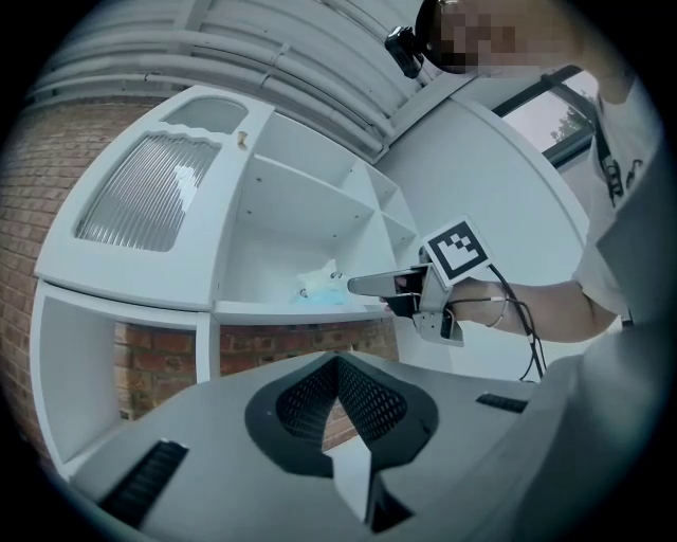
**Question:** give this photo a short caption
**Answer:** person with a gripper device reaching into a white cabinet

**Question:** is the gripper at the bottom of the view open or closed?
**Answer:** it looks closed or nearly closed, with its black jaws meeting at the tip.

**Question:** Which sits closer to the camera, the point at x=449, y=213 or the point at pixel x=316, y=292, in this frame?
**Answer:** the point at pixel x=316, y=292

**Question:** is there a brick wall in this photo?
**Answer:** yes, there's a brick wall on the left and behind the cabinet.

